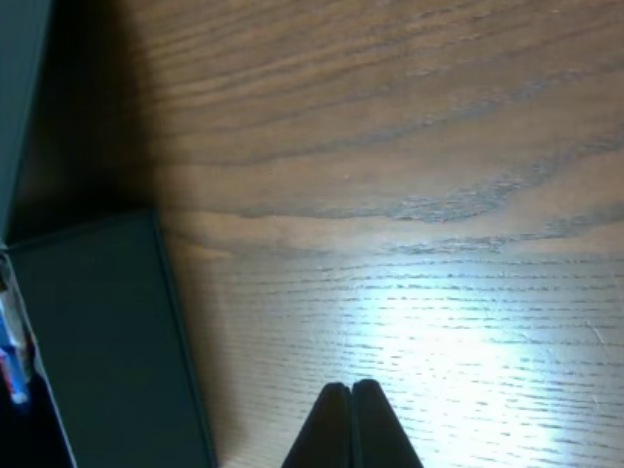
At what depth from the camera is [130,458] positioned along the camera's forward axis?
270mm

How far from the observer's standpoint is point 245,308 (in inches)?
10.55

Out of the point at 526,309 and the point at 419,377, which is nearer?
the point at 526,309

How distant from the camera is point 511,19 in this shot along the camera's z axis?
161mm

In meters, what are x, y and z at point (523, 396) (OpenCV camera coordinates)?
(0.086, 0.066, 0.196)

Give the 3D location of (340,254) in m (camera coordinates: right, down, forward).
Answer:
(0.013, 0.009, 0.225)

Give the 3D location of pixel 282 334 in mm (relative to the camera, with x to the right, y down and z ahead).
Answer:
(-15, 52, 259)

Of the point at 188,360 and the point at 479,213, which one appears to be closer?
the point at 479,213

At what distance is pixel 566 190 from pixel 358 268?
0.092 metres

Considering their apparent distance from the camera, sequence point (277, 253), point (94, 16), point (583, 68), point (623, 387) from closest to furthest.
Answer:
point (583, 68)
point (623, 387)
point (277, 253)
point (94, 16)

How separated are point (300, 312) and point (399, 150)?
0.322 feet

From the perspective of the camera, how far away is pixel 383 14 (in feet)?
0.605

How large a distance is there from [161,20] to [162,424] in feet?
0.711

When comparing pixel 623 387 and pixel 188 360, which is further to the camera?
pixel 188 360

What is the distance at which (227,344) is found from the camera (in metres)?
0.284

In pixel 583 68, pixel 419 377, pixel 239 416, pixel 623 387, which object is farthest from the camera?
pixel 239 416

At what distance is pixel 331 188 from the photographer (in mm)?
218

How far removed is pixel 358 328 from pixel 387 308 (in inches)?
0.78

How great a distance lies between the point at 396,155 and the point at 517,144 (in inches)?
1.84

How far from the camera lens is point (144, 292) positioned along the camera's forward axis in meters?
0.278

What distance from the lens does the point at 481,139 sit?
0.177m

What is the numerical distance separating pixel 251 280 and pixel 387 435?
7.68 inches

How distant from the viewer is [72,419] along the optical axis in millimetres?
245
